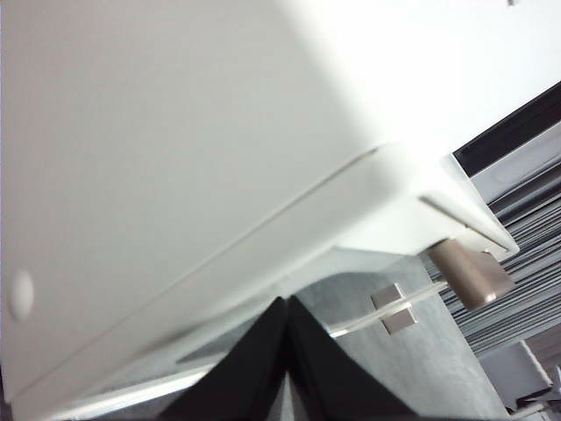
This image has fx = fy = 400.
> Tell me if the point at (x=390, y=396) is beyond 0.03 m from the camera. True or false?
True.
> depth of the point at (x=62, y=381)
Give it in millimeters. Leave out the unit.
138
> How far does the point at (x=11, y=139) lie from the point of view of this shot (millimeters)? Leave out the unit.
181
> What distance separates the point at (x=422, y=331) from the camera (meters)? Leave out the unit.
0.720
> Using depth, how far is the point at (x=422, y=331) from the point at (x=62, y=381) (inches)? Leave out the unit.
26.9
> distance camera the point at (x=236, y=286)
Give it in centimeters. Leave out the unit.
10.5
